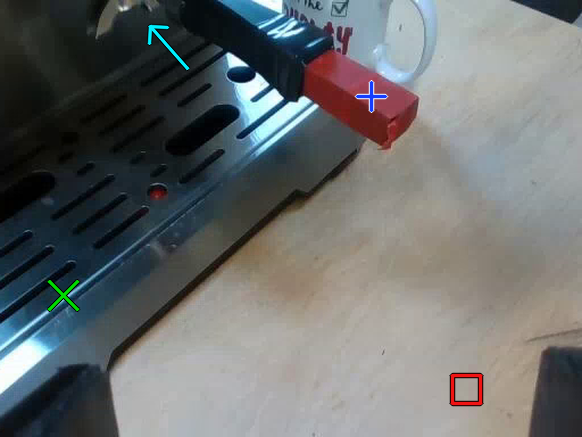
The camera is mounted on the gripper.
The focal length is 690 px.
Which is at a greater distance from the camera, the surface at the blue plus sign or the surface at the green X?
The surface at the green X.
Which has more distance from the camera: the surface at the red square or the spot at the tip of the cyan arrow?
The spot at the tip of the cyan arrow.
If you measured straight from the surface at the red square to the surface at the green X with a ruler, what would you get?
~21.3 cm.
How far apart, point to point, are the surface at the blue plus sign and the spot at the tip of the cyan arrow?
~22.5 cm.
